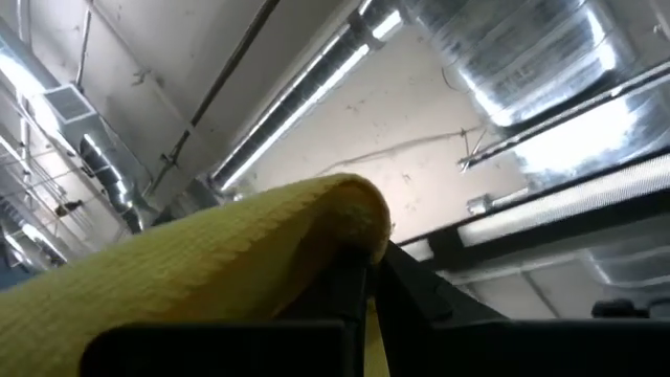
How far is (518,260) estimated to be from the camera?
106.6 cm

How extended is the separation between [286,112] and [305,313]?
1966 mm

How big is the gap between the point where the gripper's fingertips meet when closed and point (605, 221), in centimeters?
105.9

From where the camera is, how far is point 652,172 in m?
0.820

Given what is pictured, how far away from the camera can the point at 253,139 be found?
2.224 m

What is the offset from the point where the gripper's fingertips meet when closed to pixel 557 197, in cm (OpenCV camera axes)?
(61.9, -0.3, 85.4)

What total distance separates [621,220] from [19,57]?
4259 millimetres

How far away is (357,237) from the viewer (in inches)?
3.87

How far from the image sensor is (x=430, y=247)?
1223 mm

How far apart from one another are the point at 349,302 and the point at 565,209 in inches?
42.87

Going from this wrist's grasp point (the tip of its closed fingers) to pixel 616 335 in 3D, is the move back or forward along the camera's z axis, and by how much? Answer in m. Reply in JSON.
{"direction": "back", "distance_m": 0.075}

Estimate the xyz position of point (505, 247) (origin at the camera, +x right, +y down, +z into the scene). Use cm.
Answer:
(52.8, 17.6, 106.6)

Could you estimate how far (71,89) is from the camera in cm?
311.5

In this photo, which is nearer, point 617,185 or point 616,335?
point 616,335

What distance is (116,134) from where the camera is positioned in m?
3.329

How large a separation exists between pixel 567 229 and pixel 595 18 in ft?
1.933

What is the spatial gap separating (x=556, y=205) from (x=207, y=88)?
7.564ft

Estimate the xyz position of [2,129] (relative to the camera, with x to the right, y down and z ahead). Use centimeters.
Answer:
(-356.8, -66.5, 357.4)

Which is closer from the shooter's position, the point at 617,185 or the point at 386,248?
the point at 386,248

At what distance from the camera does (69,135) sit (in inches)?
119.87

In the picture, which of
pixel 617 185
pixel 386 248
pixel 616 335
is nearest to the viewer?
pixel 616 335

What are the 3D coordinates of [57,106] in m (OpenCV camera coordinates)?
(-2.518, -0.767, 3.004)

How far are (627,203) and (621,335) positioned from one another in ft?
3.577

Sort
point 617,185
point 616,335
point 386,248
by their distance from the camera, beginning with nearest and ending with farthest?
point 616,335, point 386,248, point 617,185

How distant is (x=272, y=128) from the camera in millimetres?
2079
